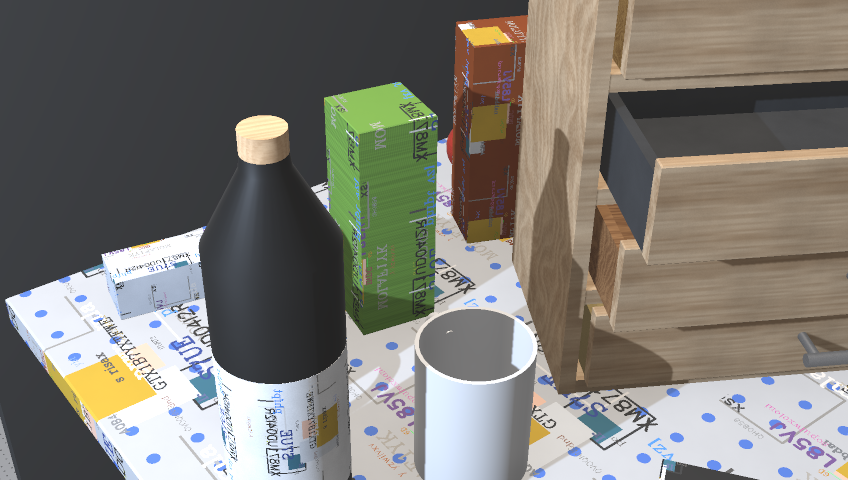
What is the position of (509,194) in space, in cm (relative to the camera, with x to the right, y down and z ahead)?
(8.3, -4.4, 107.2)

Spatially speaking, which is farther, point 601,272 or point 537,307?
point 537,307

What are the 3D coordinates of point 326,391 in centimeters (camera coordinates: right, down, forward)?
(-6.2, 9.7, 70.7)

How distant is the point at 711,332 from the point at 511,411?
0.203 m

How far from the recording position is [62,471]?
4.164ft

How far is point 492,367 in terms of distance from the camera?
0.847m

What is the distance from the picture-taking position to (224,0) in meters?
1.120

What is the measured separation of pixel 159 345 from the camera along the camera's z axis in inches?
37.69

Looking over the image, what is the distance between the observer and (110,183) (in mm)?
1135

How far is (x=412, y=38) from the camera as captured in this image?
1.299 m

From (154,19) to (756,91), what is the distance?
573mm

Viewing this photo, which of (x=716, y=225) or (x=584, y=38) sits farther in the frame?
(x=584, y=38)

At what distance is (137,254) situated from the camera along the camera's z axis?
39.31 inches

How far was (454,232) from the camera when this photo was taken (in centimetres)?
110.9

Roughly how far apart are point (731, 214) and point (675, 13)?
13.6 centimetres

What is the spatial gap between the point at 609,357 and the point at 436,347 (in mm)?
148

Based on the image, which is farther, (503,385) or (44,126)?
(44,126)
